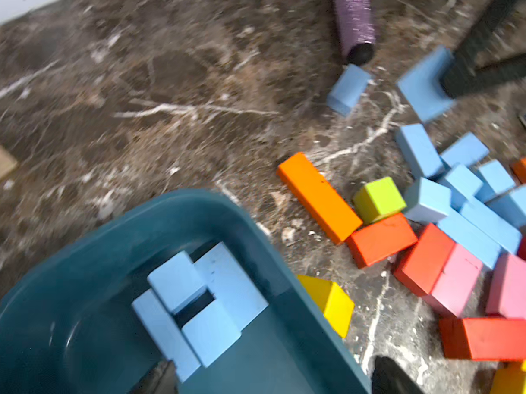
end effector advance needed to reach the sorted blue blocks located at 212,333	7.7 centimeters
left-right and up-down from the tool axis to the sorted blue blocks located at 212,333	left: 3.9 centimeters and down: 7.3 centimeters
